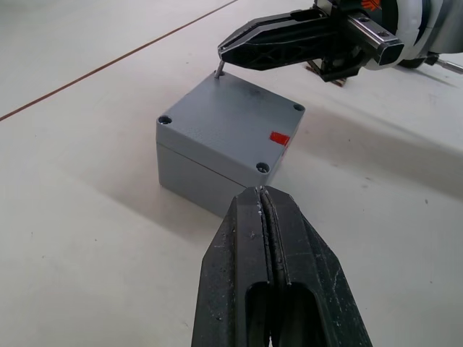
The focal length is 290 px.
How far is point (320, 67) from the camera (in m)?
0.21
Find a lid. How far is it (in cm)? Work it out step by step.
Pixel: (231, 126)
Opposite edges: (180, 100), (283, 151)
Size in pixels = √((283 − 180)² + (151 − 100)²) = 115 px
Actual size ≈ 7.2 cm
Distance from the camera = focal length × actual size ÷ size in pixels = 290 × 7.2 ÷ 115 = 18.2 cm
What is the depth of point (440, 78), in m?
0.40
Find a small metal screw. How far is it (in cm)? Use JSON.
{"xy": [218, 69], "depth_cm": 19.9}
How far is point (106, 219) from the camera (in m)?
0.18
